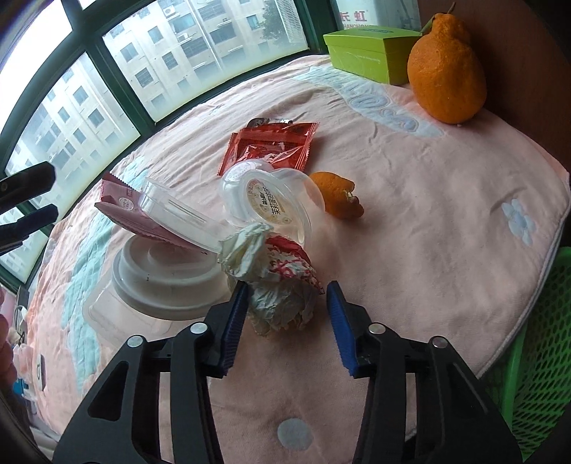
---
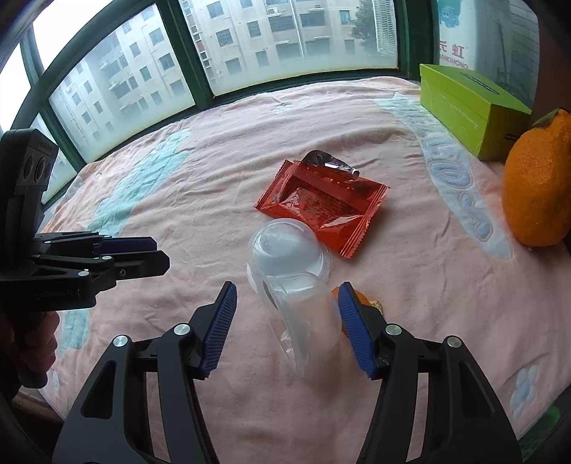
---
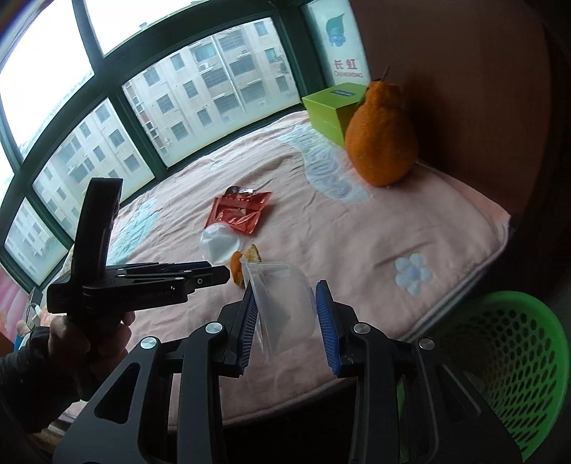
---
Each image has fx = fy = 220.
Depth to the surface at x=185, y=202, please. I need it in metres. 0.474
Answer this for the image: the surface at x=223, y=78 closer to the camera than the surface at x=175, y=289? No
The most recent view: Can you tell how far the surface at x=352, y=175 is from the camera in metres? 0.332
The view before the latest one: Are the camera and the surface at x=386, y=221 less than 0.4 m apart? Yes
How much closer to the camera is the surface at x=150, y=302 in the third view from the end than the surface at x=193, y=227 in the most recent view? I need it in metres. 0.279
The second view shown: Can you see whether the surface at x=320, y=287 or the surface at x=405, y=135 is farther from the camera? surface at x=405, y=135
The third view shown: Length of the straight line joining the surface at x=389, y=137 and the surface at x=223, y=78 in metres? 0.629
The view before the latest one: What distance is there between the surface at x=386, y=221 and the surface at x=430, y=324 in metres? 0.098
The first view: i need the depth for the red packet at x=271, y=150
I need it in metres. 0.225
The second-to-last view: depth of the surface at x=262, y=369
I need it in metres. 0.129
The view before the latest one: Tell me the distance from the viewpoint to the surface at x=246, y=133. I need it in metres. 0.341
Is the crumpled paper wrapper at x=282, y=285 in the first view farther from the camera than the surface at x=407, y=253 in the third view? No
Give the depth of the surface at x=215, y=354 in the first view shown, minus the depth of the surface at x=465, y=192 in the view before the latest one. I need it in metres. -0.114
